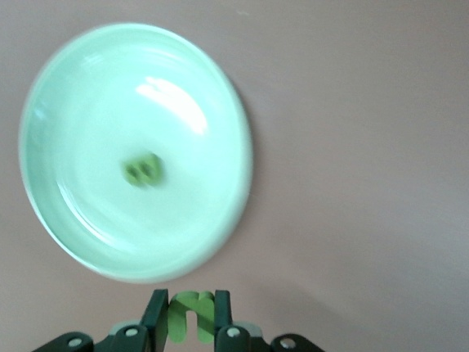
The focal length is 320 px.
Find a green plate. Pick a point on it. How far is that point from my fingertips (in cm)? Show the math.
Where the fingertips would meet: pixel (190, 319), depth ~ 16.4 cm
Green plate: pixel (136, 155), depth ~ 27.1 cm
Ahead = object depth - fingertip depth = 27.1 - 16.4 = 10.7 cm
Right of the fingertips ~ -5.3 cm
Down from the fingertips ~ -10.0 cm
Straight-line distance = sqrt(ahead**2 + right**2 + down**2) = sqrt(10.7**2 + (-5.3)**2 + (-10.0)**2) = 15.6 cm
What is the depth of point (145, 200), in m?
0.273
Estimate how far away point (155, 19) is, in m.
0.257
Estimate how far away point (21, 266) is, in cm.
32.5
